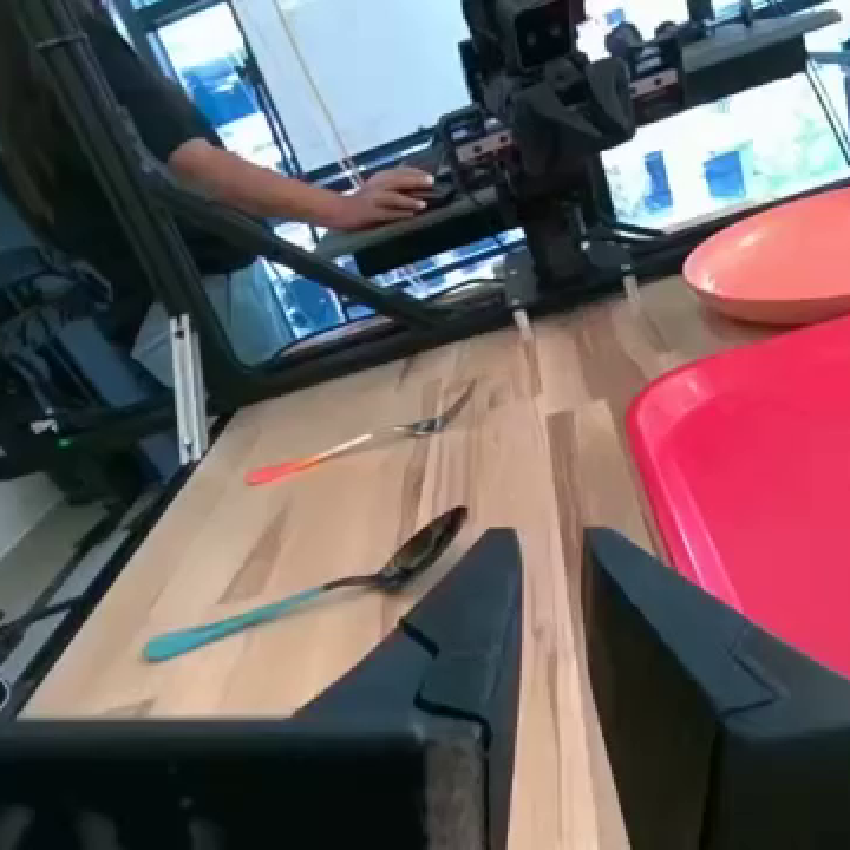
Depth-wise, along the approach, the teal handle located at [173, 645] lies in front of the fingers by 268 millimetres.
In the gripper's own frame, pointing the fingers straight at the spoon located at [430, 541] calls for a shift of 39 millimetres to the left and 149 millimetres down.
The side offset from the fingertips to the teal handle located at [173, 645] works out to 187 millimetres to the left.
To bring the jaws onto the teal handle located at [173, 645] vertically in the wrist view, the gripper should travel 214 millimetres down.
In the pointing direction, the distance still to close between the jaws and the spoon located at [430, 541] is 273 millimetres.
